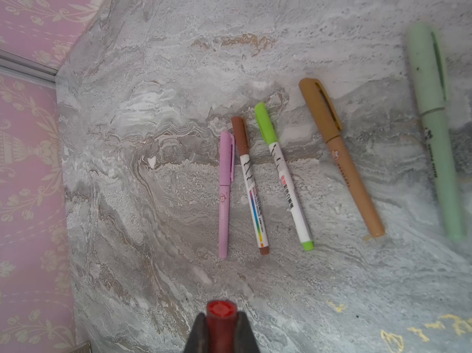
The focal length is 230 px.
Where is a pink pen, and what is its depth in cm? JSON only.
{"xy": [227, 140], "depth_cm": 25.5}
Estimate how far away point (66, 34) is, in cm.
53.8
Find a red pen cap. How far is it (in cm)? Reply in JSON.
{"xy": [220, 309], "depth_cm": 8.6}
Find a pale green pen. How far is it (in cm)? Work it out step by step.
Location: (427, 59)
Endpoints: (420, 21), (457, 241)
Span in pixels = sqrt((457 - 420)^2 + (241 - 21)^2) = 223 px
Actual span: about 13.9 cm
Distance = focal length * actual span / span in pixels = 230 * 13.9 / 223 = 14.3 cm
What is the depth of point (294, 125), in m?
0.218
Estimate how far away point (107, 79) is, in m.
0.435
